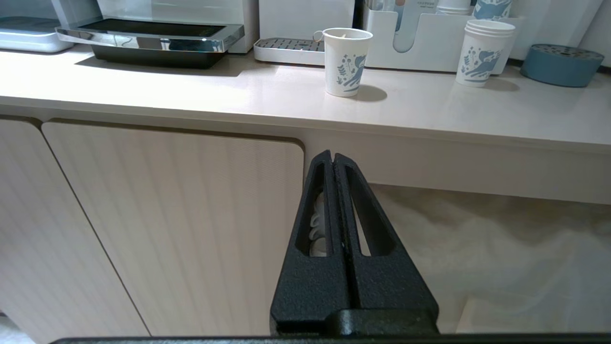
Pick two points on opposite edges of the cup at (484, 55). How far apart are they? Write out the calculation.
Physical size ≈ 11.1 cm
Endpoints: (479, 87), (491, 21)
Size in pixels = √((491 − 479)² + (87 − 21)²) = 67 px
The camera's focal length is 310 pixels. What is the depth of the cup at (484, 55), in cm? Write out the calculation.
Distance from the camera = focal length × physical size / size in pixels = 310 × 11.1 / 67 = 51.4 cm
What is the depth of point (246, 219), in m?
0.536
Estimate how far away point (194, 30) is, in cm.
56.3
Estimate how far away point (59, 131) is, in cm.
46.5
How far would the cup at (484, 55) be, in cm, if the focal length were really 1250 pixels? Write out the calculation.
Distance from the camera = focal length × physical size / size in pixels = 1250 × 11.1 / 67 = 207.1 cm
